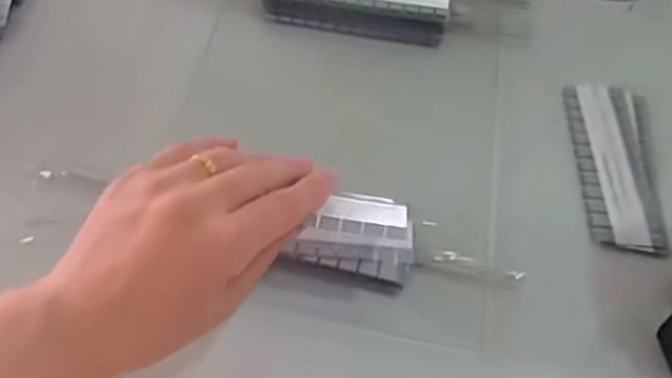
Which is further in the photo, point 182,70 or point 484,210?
point 182,70

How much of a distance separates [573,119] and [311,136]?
17.4 centimetres

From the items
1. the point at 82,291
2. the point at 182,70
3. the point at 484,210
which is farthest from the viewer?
the point at 182,70

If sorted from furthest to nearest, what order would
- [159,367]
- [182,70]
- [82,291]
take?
[182,70], [159,367], [82,291]

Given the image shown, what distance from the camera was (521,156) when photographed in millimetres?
445

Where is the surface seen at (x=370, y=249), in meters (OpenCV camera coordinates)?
(0.018, 0.033, 0.381)

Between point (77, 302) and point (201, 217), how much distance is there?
0.060 m

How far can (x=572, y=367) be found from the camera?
367mm

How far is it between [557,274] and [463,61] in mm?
167

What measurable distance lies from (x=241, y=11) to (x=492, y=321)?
279 millimetres

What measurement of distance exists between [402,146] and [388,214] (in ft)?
0.338

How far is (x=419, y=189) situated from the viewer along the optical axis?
420 millimetres

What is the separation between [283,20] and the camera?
1.630 feet

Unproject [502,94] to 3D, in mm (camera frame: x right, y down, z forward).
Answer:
(111, -63, 473)

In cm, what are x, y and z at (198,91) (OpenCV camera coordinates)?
(-9.1, -6.4, 45.4)

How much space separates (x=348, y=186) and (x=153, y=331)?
16.3 centimetres

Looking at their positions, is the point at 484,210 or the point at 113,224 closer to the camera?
the point at 113,224

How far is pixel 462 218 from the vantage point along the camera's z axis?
0.410 m

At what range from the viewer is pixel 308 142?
0.432 metres

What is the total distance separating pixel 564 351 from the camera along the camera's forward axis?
37.2cm

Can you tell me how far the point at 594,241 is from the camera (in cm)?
41.2

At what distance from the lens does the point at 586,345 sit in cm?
37.6

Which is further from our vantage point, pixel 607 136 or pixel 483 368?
pixel 607 136
